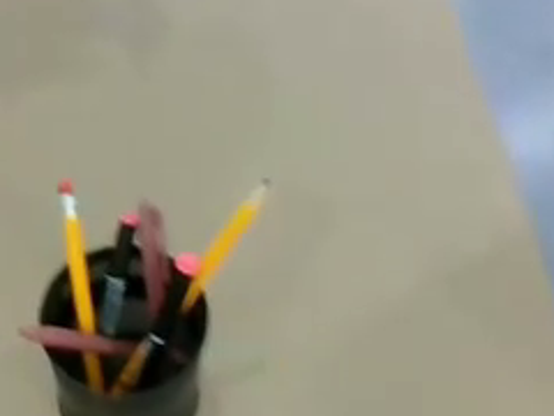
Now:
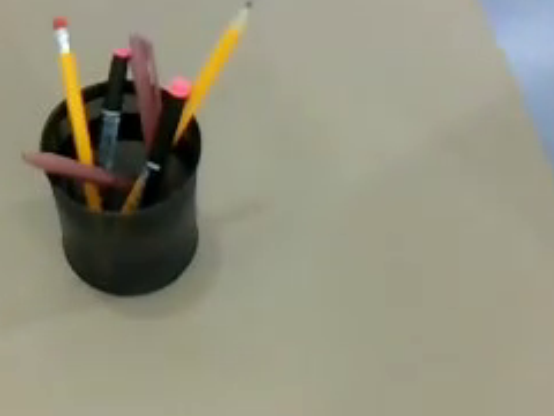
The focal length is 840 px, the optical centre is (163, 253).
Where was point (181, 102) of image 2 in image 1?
[188, 279]
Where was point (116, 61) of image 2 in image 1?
[123, 228]
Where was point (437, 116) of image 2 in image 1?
[456, 270]
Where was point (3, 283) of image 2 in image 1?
out of view
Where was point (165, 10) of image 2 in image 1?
[177, 144]
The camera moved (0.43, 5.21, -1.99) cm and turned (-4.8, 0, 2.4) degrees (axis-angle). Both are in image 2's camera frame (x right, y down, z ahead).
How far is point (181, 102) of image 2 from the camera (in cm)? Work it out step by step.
Match in image 1: (188, 279)
Lens distortion: small
Corrected for the turn = (188, 279) rotated by (4.8, 0, -2.4) degrees = (188, 208)
Parallax in y = 208 − 102 = 106 px
Pixels from centre = 208 − 253 = -45 px
Depth = (focal length × move down − pixels from centre × move ahead) / parallax = (840 × 5.21 − (-45) × (-1.99)) / 106 = (4376.4 − 89.55) / 106 = 4286.85 / 106 = 40.4 cm
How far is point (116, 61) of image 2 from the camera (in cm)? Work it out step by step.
Match in image 1: (123, 228)
Lens distortion: small
Corrected for the turn = (123, 228) rotated by (4.8, 0, -2.4) degrees = (120, 159)
Parallax in y = 159 − 61 = 98 px
Pixels from centre = 159 − 253 = -94 px
Depth = (focal length × move down − pixels from centre × move ahead) / parallax = (840 × 5.21 − (-94) × (-1.99)) / 98 = (4376.4 − 187.06) / 98 = 4189.34 / 98 = 42.7 cm
